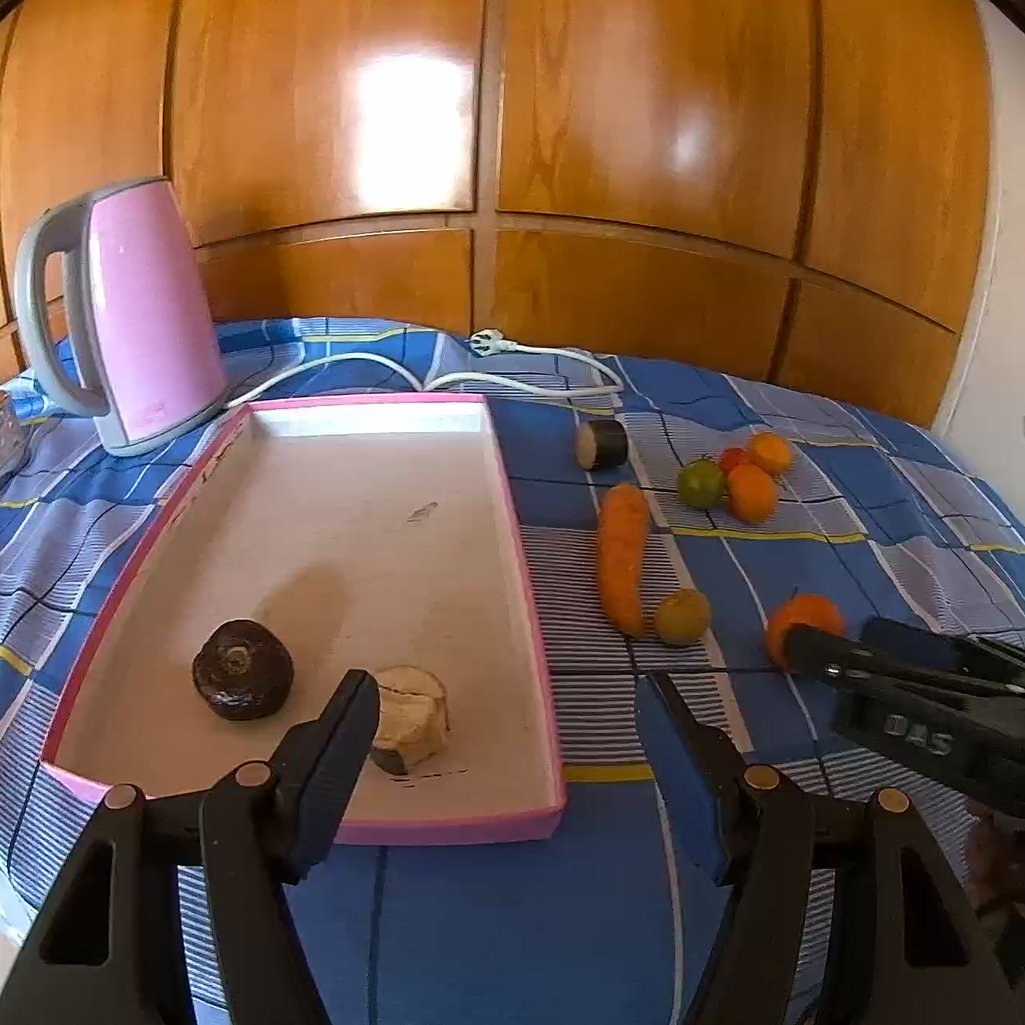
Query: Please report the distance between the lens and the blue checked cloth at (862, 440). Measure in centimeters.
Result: 41.8
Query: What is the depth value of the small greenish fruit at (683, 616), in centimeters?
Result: 20.4
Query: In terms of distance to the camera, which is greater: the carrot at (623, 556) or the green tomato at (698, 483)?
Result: green tomato
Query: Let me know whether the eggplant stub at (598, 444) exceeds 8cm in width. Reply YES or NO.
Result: NO
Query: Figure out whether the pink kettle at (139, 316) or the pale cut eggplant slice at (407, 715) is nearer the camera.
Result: pale cut eggplant slice
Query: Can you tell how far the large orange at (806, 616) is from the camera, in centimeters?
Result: 18.6
